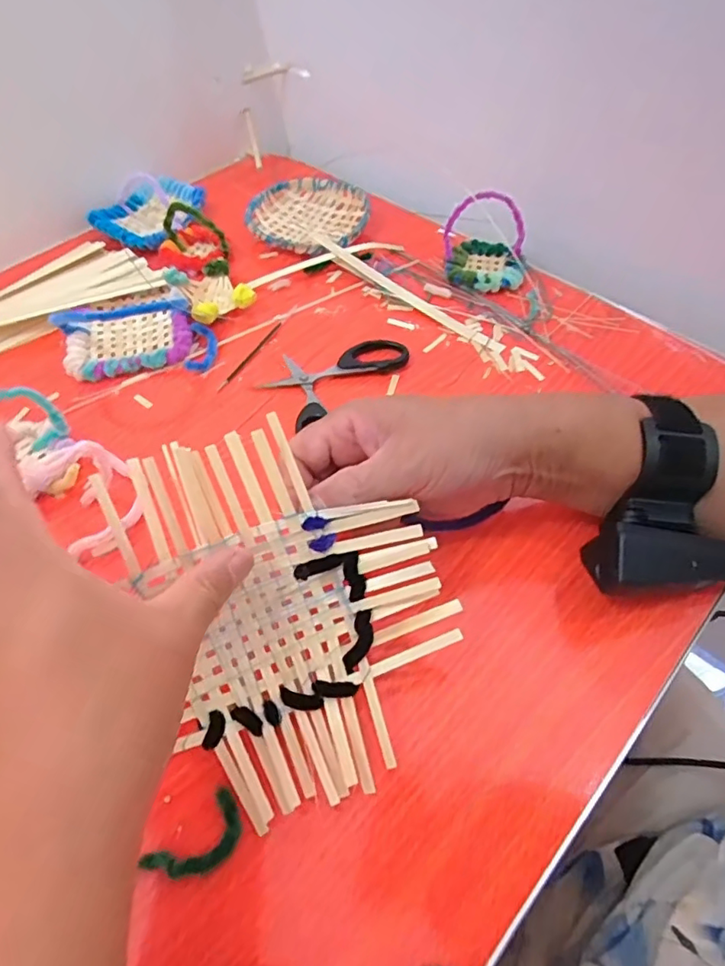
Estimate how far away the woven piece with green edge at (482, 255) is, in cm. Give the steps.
Endpoints: (484, 190), (484, 294)
True size ≈ 8.4 cm
Apparent size = 294 - 190 = 104 px
Focal length ≈ 550 px
Distance = focal length × true size / apparent size = 550 × 8.4 / 104 = 44.4 cm
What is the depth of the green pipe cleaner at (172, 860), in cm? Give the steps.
Endpoints: (141, 870), (230, 790)
True size ≈ 5.2 cm
Apparent size = √((230 - 141)² + (870 - 790)²) = 120 px
Distance = focal length × true size / apparent size = 550 × 5.2 / 120 = 23.8 cm
